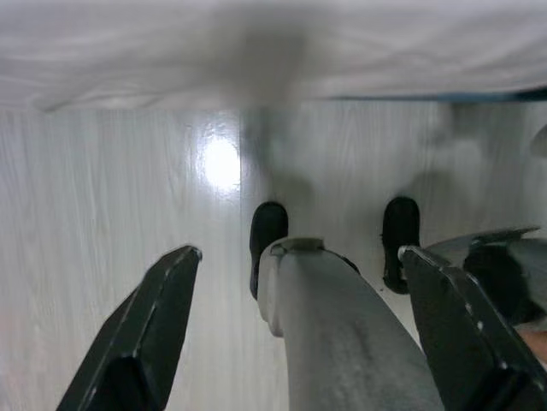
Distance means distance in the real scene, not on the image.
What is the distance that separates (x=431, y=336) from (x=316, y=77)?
0.617 ft

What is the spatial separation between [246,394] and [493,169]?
2.161 feet

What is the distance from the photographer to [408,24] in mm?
182

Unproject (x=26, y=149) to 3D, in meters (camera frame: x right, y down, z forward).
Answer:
(-0.427, -0.095, 0.587)

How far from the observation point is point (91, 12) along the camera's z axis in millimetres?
165

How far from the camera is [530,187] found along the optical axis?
658 millimetres

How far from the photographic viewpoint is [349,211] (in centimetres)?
65.1

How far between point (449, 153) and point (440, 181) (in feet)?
0.182

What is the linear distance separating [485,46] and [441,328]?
18.5 cm

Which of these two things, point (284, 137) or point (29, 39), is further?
point (284, 137)

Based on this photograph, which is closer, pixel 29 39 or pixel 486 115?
pixel 29 39

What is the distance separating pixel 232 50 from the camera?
199 mm

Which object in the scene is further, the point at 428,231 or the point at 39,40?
the point at 428,231

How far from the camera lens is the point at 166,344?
80 millimetres

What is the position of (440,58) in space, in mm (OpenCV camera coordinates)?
(100, -89, 209)

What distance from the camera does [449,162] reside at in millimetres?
643

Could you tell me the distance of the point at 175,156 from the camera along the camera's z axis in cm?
61.2

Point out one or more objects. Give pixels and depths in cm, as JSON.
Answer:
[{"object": "floor", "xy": [103, 215], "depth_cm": 62.3}]
